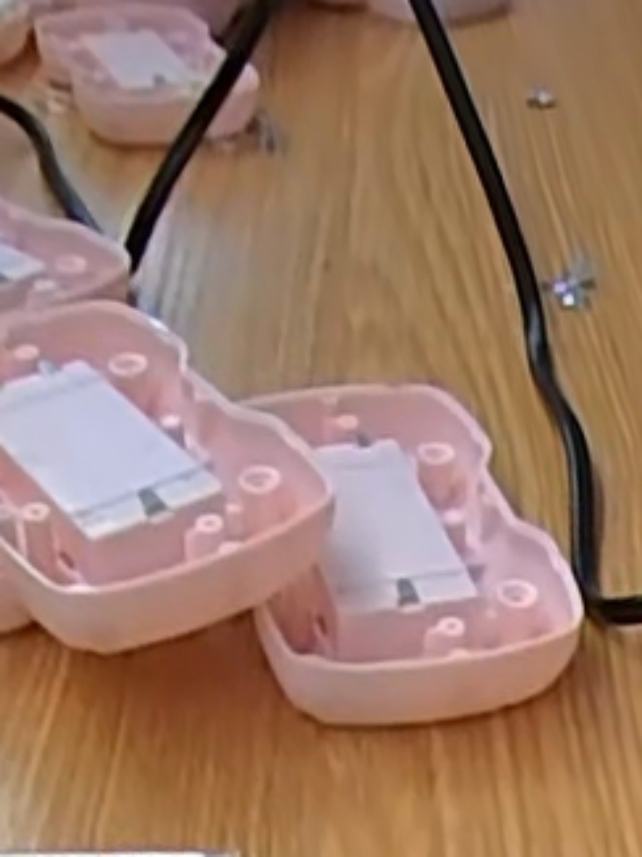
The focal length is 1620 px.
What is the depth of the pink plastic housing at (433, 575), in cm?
30.2
